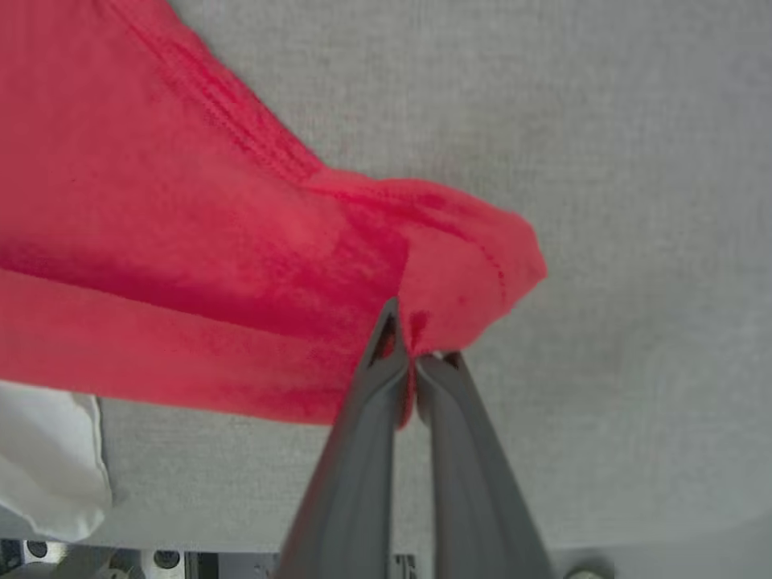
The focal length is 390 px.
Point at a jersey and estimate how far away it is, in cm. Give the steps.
Position in the image: (135, 200)
Opposite edges: (181, 406), (229, 70)
Span in the image = √((229 - 181)² + (406 - 70)²) = 339 px
Real span ≈ 13.6 cm
Depth = focal length · real span / span in the image = 390 · 13.6 / 339 = 15.6 cm
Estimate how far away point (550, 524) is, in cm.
17.9
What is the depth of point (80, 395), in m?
0.165
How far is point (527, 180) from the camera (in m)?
0.158
